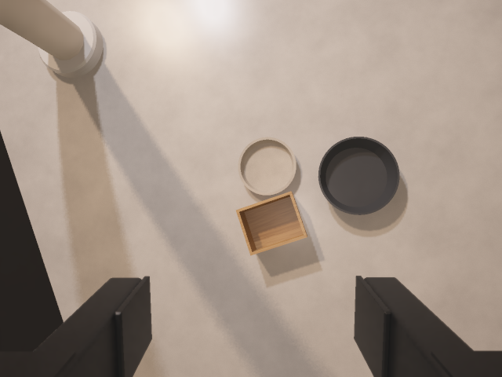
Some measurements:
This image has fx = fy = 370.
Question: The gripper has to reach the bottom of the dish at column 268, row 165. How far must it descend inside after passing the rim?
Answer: 0.01 metres

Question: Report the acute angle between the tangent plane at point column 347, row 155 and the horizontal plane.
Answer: 0 deg

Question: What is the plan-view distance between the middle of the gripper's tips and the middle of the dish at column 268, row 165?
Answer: 0.10 metres

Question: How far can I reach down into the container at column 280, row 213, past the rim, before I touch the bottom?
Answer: 0.04 metres

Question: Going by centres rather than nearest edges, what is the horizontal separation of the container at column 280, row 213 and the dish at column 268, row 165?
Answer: 0.07 metres

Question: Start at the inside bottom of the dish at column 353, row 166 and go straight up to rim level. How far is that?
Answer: 0.02 metres

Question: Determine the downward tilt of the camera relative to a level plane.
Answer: 80 deg

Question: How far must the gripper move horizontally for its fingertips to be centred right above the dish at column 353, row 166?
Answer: 0.11 metres

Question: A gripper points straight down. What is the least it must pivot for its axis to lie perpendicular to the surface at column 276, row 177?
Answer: 0 deg

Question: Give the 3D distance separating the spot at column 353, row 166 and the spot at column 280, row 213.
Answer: 0.11 metres

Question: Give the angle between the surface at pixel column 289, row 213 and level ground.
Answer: 0 deg

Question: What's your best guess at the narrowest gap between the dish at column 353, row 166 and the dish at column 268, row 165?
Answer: 0.03 metres

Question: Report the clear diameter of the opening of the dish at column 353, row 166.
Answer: 0.09 metres

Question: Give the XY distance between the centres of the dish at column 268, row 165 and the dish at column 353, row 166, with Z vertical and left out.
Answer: 0.11 metres

